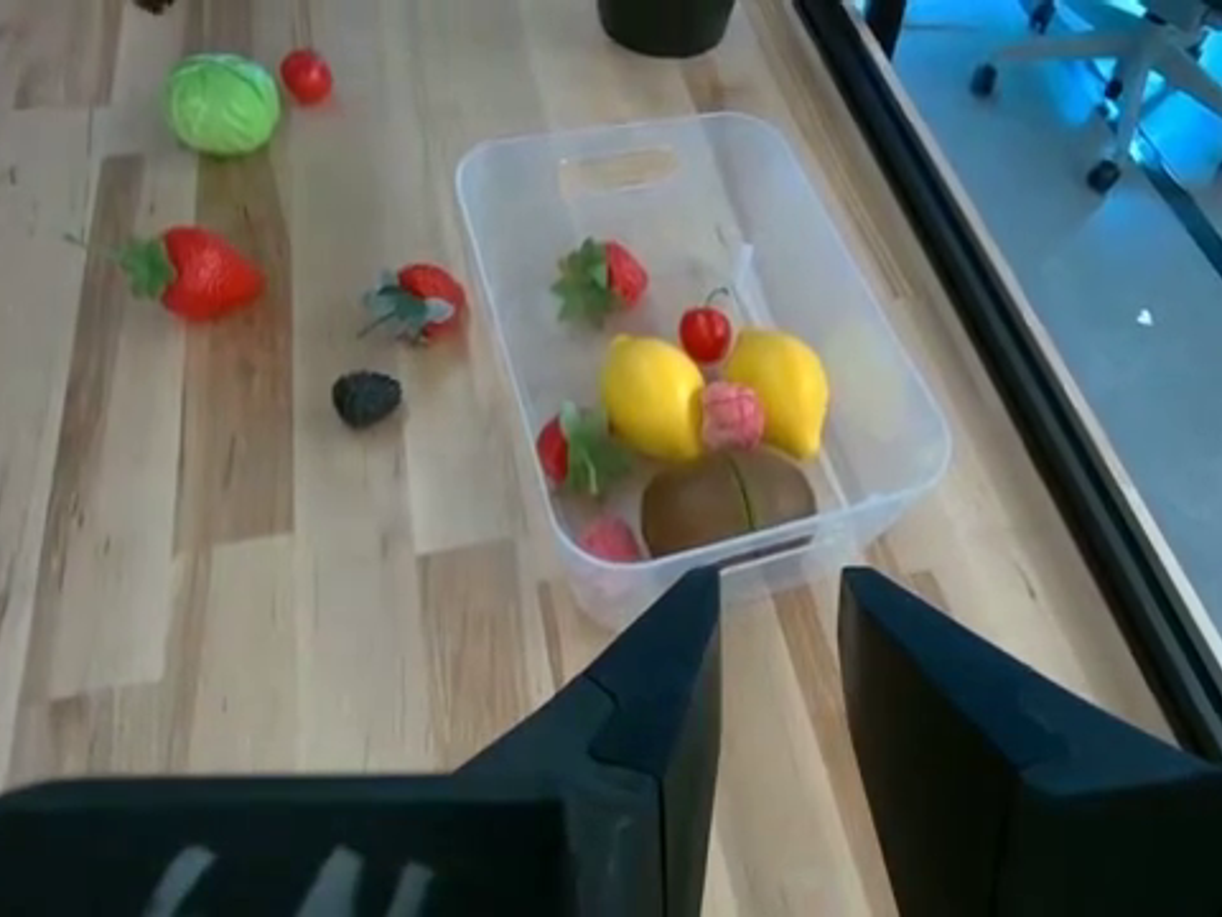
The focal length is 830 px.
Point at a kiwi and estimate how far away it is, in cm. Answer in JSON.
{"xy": [724, 500], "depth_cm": 30.3}
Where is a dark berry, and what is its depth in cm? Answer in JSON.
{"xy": [362, 396], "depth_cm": 33.5}
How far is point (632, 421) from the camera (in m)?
0.325
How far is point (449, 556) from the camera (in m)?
0.322
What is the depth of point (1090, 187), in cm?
183.3
